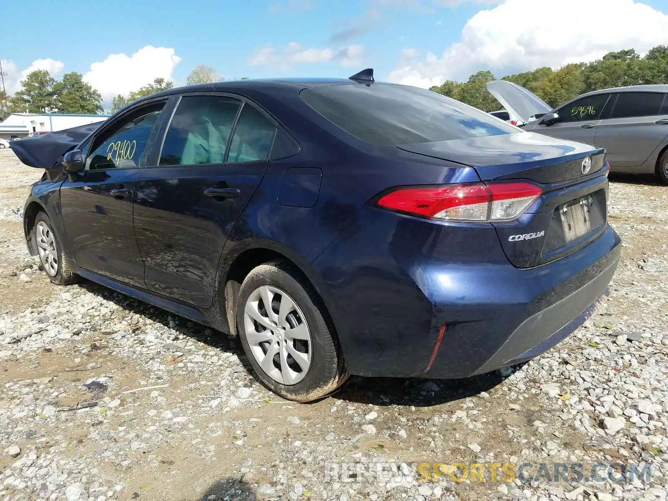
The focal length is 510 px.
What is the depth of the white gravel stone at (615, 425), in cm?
245.5
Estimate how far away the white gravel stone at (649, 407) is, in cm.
257.0
